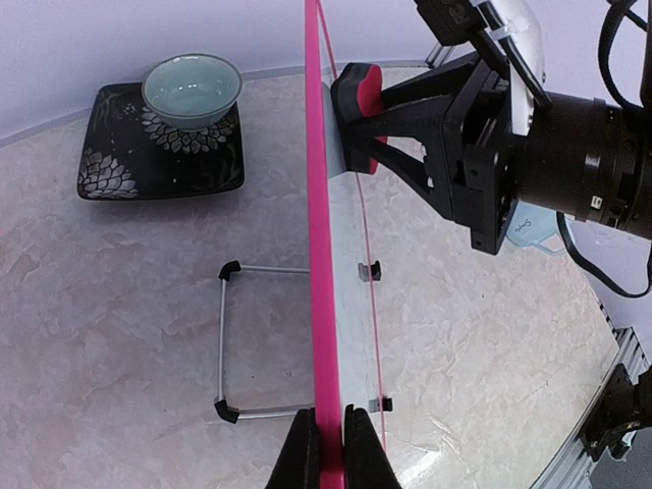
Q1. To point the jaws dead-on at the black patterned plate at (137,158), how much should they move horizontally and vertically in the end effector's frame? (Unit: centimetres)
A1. left: 22.4cm; up: 1.4cm

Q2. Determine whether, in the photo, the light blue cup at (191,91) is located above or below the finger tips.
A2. above

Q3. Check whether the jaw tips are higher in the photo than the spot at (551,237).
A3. no

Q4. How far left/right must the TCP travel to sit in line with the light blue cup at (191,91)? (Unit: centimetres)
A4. left: 17.2cm

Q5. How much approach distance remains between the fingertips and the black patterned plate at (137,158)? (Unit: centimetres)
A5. 32.2cm

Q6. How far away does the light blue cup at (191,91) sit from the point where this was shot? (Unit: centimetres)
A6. 40.7cm

